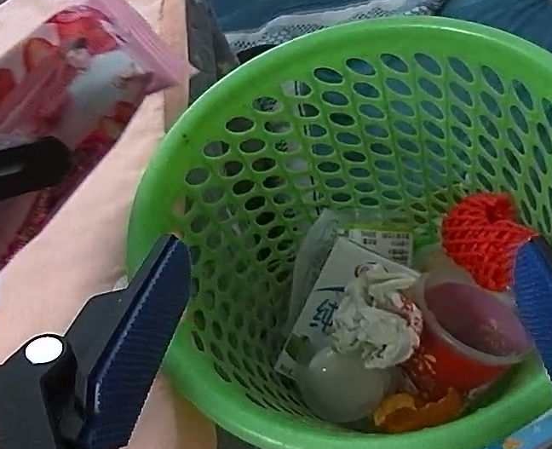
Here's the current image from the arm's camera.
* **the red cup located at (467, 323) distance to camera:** 33 centimetres
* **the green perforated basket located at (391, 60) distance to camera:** 33 centimetres
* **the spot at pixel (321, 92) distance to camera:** 35 centimetres
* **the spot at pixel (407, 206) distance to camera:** 44 centimetres
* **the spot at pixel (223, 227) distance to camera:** 35 centimetres
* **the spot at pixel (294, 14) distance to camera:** 93 centimetres
